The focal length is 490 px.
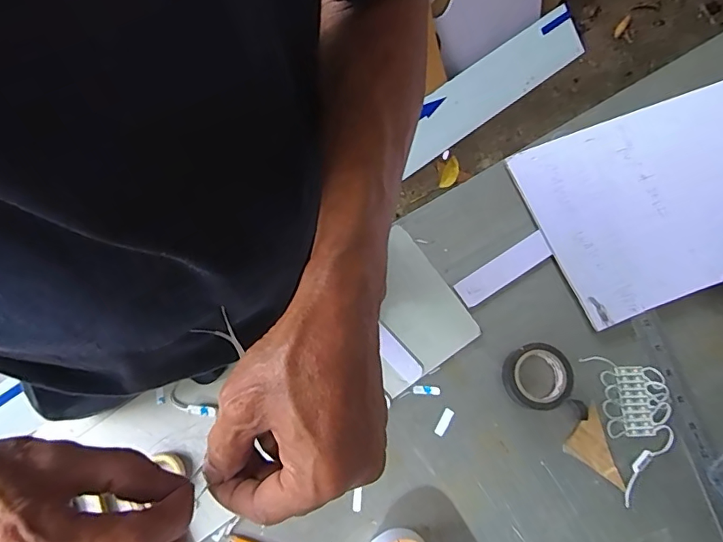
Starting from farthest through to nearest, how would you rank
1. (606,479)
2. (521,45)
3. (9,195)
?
1. (521,45)
2. (606,479)
3. (9,195)

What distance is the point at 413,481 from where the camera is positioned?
0.445 meters

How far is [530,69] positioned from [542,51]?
6.1cm

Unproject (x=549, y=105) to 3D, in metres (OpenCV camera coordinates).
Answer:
(0.561, -0.496, 1.463)

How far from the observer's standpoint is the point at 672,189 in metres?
0.516

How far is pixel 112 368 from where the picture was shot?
1.025ft

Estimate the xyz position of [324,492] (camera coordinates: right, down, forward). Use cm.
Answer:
(-1.6, 9.7, 21.5)

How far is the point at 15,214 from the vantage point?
222 mm

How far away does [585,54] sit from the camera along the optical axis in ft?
4.806

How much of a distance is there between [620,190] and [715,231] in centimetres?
9.7

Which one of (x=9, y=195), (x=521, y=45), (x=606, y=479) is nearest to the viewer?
(x=9, y=195)

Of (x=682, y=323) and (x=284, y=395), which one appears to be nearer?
(x=284, y=395)

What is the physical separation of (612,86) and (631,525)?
137.8 centimetres

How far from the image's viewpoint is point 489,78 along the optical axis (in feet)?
4.782

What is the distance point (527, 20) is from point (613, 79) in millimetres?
319

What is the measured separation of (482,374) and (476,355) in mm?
19

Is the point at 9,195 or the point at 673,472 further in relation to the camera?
the point at 673,472

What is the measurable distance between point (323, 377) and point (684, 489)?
0.413 m

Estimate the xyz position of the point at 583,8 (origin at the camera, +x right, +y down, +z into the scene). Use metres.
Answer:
(0.670, -0.793, 1.477)

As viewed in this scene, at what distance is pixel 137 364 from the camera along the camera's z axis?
1.017 feet

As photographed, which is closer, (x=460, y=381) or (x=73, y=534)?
(x=73, y=534)

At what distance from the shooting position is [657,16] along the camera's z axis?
151.6 centimetres

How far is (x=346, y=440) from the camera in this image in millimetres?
222
